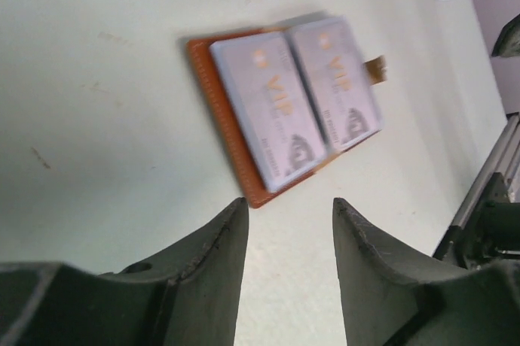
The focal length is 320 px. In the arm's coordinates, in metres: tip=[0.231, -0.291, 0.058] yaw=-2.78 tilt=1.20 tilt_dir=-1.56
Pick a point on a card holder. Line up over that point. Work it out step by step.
Card holder: at (248, 176)
Going straight down, the gripper lands at: (229, 210)
Offset right in the picture ≈ 0.008 m
Offset up in the picture ≈ 0.021 m
Picture right, in the arm's axes = (cos(yaw), sin(yaw)) = (cos(-2.78), sin(-2.78)) = (-0.935, -0.354)
Picture up, in the arm's axes = (-sin(yaw), cos(yaw)) = (0.354, -0.935)
Move = offset right * picture right + offset up * picture up = 0.008 * (-0.935, -0.354) + 0.021 * (0.354, -0.935) = (0.000, -0.022) m
New position = tip + move = (0.231, -0.291) + (0.000, -0.022) = (0.231, -0.313) m
Length of the move = sqrt(0.000^2 + (-0.022)^2) = 0.022 m
Already lined up (within 0.02 m)? 0.022 >= 0.02, so no
